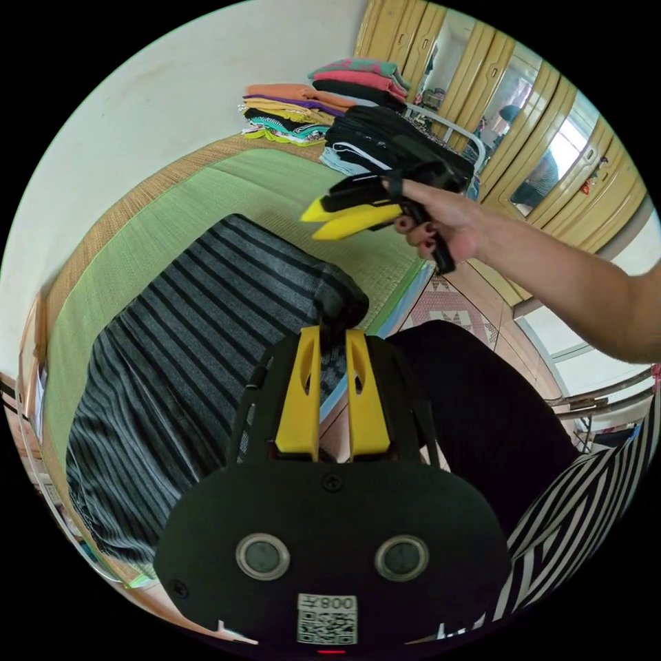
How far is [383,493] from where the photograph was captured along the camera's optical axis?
4.3cm

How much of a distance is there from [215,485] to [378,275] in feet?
1.026

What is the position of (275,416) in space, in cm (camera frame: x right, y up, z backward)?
(-2.3, -3.1, -7.1)

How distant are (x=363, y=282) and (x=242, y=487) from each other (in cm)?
28.5

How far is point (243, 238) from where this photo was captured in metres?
0.249

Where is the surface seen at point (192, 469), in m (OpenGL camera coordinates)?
(-0.153, -0.142, -0.144)

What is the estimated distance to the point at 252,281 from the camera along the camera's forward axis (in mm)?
234

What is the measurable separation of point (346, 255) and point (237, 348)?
220 mm

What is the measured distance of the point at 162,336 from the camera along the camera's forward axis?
19.2 cm

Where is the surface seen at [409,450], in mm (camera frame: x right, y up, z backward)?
(27, -40, -60)

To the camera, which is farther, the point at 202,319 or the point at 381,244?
the point at 381,244

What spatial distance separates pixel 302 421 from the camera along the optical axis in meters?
0.070

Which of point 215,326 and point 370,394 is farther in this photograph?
point 215,326

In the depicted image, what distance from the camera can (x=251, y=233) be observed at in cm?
25.0

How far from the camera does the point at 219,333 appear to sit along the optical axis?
20.4 cm

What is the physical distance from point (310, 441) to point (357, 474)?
22 mm

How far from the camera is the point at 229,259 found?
24.0 centimetres

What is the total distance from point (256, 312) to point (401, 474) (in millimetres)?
219

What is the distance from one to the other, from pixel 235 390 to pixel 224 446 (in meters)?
0.062

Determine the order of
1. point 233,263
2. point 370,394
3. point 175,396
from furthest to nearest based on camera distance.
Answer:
point 233,263, point 175,396, point 370,394

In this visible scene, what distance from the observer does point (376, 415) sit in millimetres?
72

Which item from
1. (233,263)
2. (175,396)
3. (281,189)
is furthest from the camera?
(281,189)

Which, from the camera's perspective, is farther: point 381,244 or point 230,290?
point 381,244
